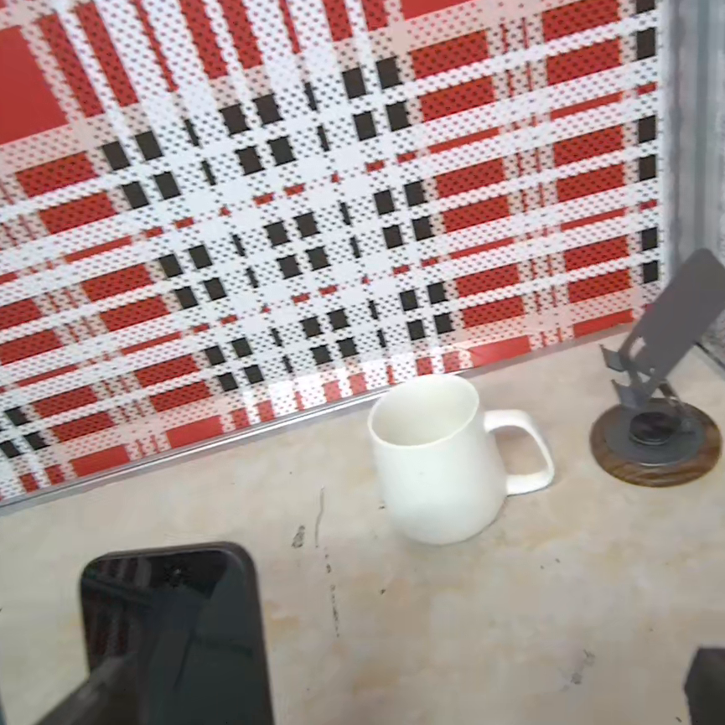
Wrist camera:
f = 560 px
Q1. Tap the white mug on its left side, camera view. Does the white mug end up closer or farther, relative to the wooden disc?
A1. Closer

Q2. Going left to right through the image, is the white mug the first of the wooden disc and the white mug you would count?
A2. Yes

